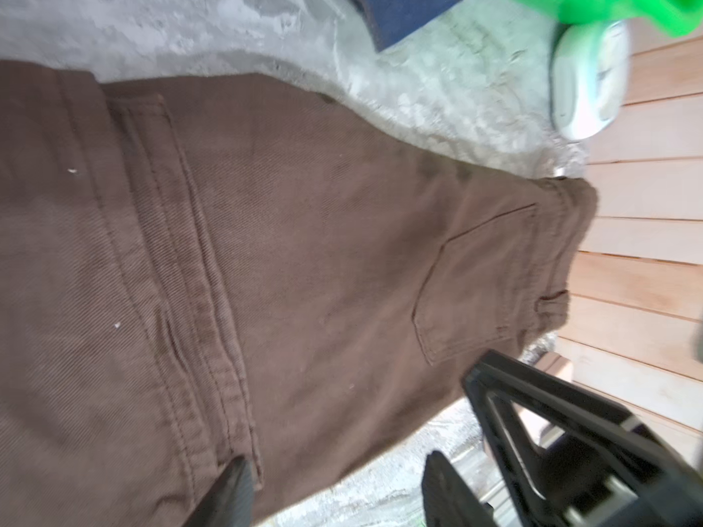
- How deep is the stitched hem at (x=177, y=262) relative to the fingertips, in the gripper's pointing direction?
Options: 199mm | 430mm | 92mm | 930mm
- 92mm
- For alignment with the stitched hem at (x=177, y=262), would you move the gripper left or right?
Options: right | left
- left
